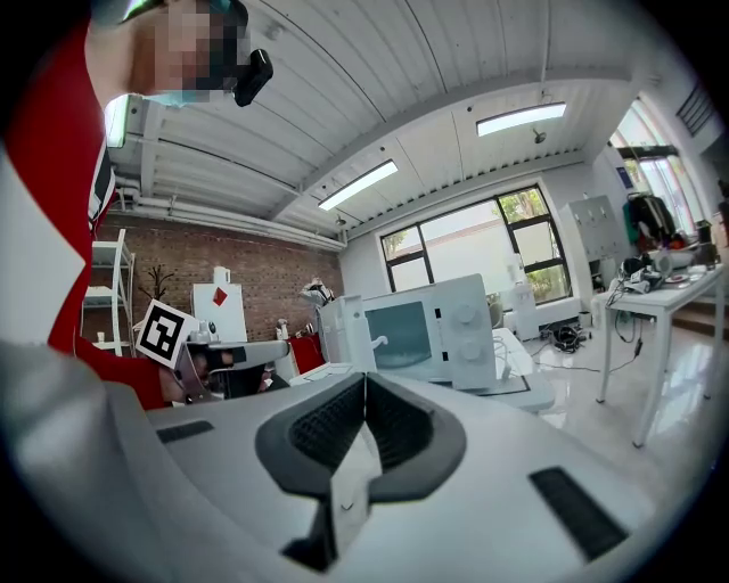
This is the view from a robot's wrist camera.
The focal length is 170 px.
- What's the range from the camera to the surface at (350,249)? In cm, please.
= 403.3
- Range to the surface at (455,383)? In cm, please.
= 31.7
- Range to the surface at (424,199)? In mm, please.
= 3003
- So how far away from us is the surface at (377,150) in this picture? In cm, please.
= 182.7
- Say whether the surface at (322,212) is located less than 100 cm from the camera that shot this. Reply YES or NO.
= NO
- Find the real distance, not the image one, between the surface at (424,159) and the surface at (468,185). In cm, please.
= 112.7
